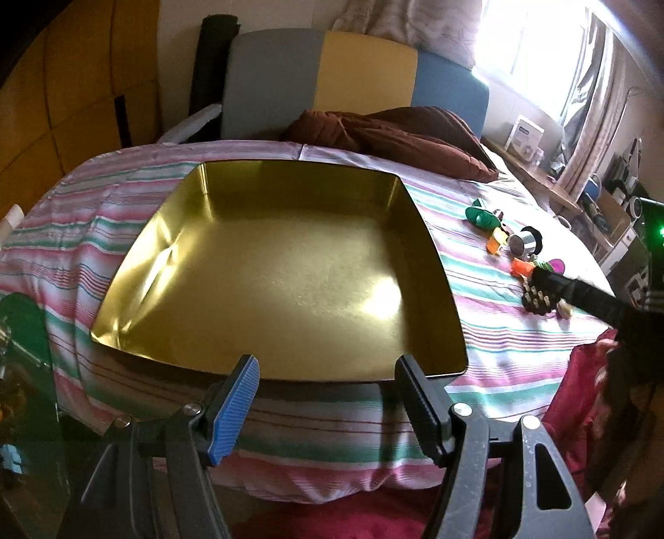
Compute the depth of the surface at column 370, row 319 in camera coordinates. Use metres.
0.230m
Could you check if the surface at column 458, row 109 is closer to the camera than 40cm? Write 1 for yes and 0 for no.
0
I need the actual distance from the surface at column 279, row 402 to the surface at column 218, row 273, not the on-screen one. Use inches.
5.5in
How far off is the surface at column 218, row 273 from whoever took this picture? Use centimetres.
23.9cm
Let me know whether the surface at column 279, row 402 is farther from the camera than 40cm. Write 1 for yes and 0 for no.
0
